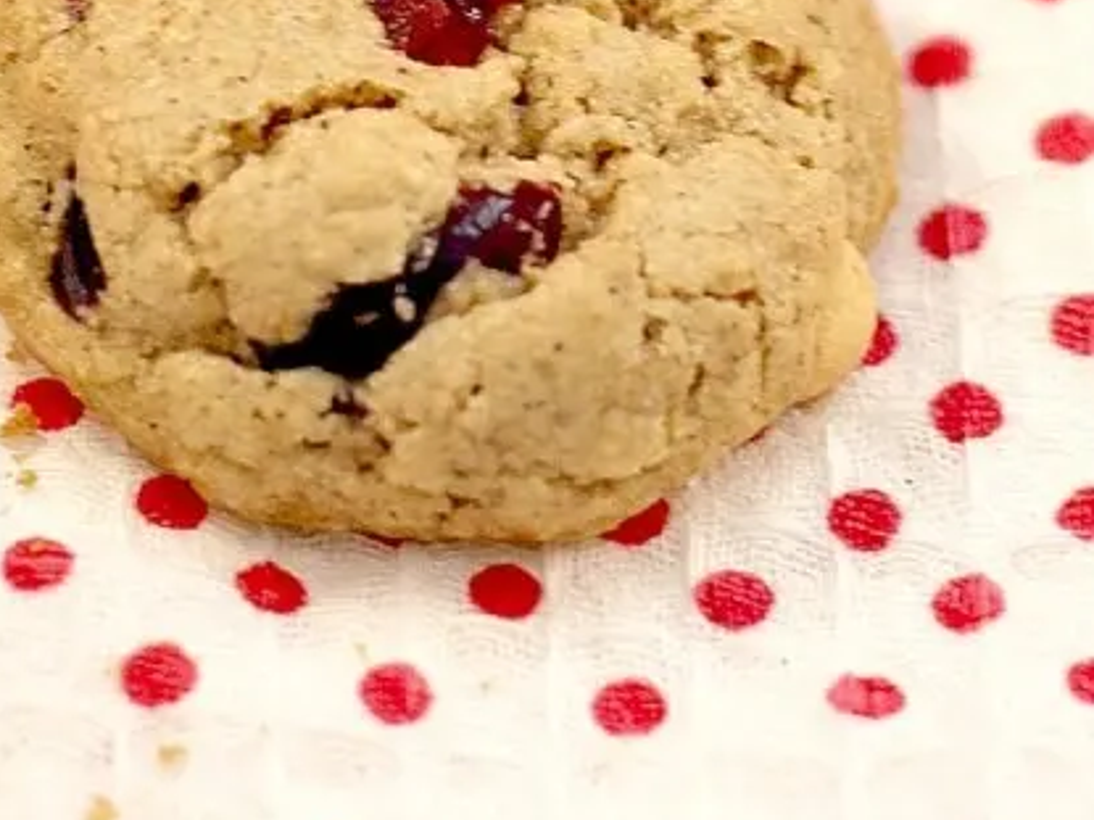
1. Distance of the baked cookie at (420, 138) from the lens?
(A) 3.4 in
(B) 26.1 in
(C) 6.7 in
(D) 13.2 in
(D) 13.2 in
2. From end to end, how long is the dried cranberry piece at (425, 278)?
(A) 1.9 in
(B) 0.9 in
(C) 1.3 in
(B) 0.9 in
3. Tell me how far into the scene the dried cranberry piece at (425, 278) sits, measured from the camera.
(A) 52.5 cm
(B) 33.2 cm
(B) 33.2 cm
